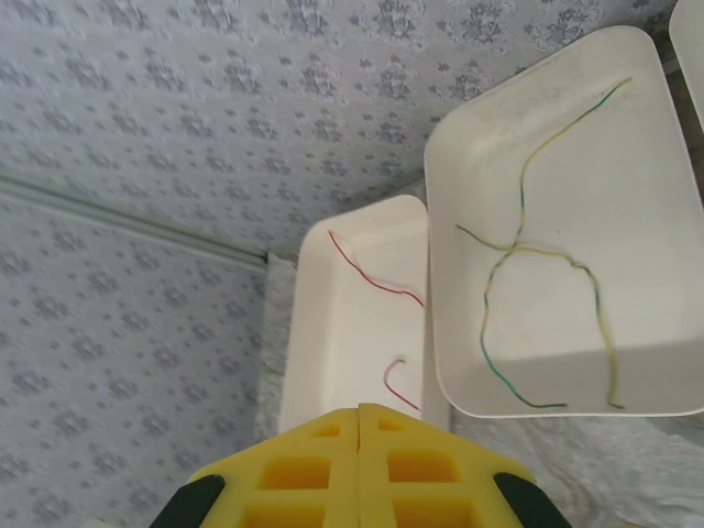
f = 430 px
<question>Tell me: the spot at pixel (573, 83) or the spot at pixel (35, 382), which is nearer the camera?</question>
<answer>spot at pixel (573, 83)</answer>
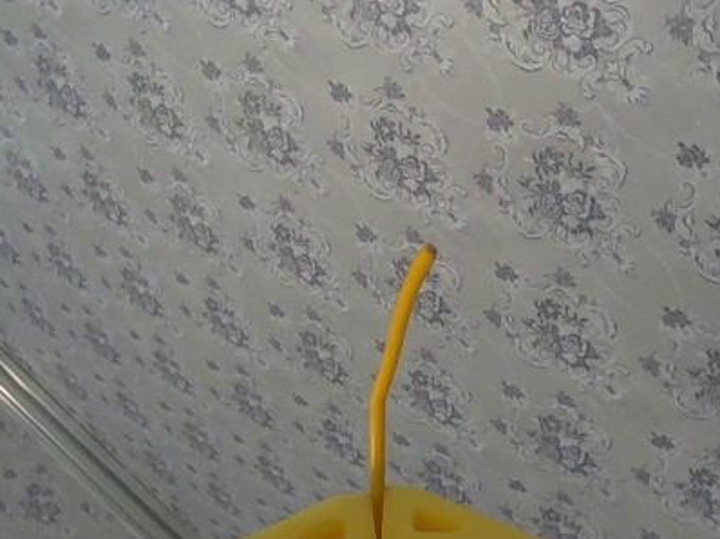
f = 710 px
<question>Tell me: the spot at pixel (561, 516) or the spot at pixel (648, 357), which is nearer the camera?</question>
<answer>spot at pixel (648, 357)</answer>
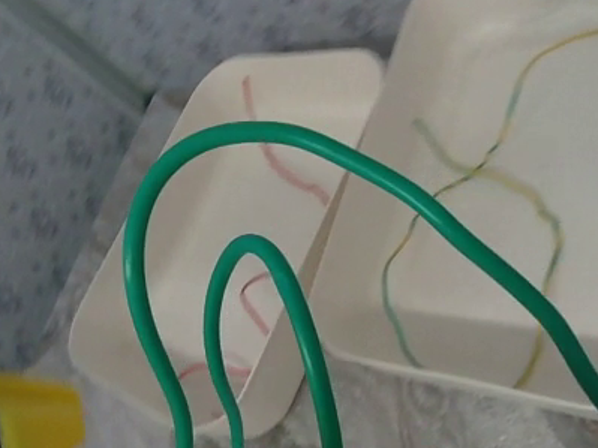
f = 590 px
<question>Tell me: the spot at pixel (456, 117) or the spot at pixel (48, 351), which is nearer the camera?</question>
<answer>spot at pixel (456, 117)</answer>
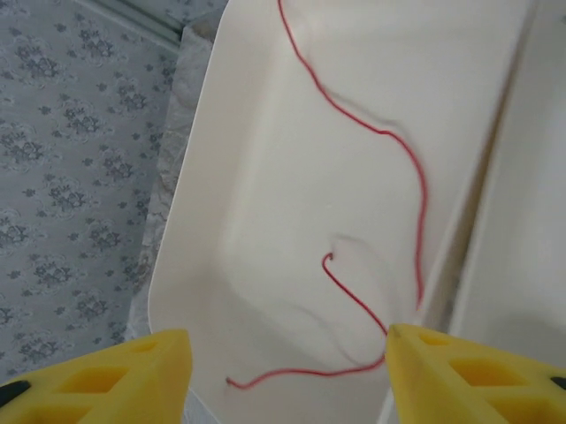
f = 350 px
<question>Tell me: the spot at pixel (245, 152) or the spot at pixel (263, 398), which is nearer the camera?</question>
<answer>spot at pixel (263, 398)</answer>
